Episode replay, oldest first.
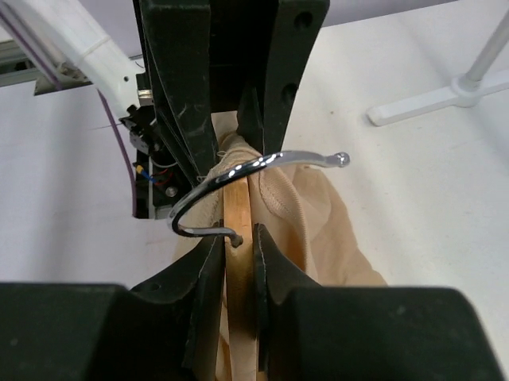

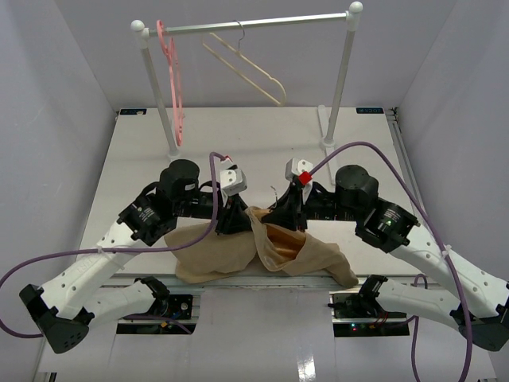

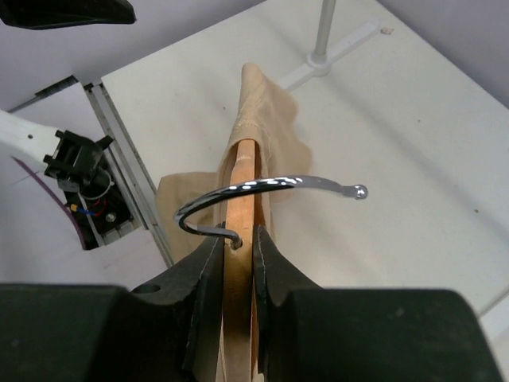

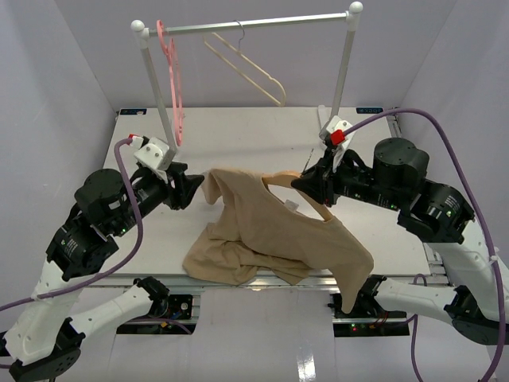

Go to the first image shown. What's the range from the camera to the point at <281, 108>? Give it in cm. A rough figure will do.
15 centimeters or so.
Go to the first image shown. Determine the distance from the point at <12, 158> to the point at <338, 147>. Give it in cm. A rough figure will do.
My estimate is 64 centimeters.
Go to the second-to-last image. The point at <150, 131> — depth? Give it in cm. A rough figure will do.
About 68 centimeters from the camera.
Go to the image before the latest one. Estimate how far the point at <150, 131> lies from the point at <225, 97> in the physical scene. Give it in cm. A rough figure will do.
Straight line: 18 centimeters.
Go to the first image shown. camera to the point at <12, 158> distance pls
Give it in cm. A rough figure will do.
I'd say 62 centimeters.
